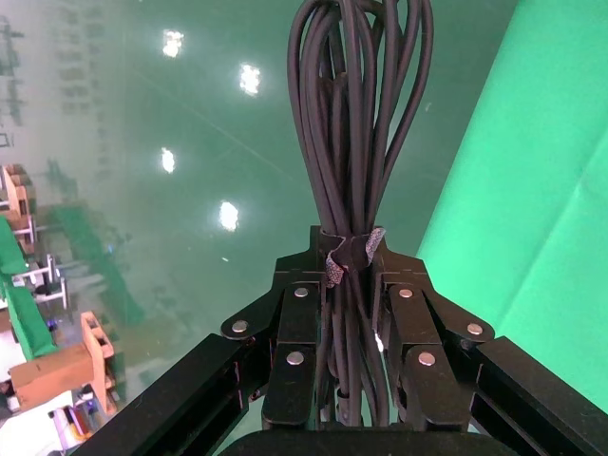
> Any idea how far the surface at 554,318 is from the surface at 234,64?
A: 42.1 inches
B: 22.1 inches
B
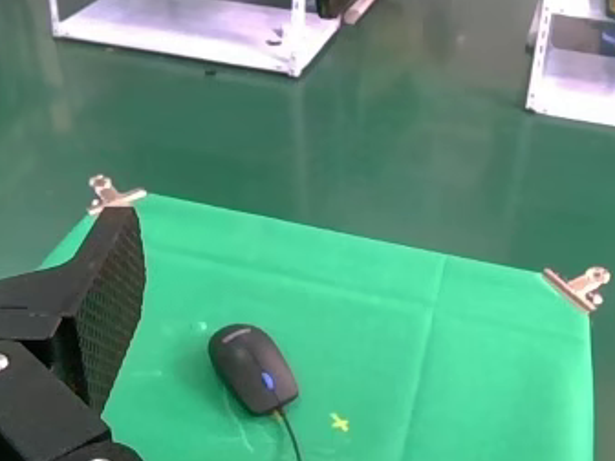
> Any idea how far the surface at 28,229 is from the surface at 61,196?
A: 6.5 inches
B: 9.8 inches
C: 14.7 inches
A
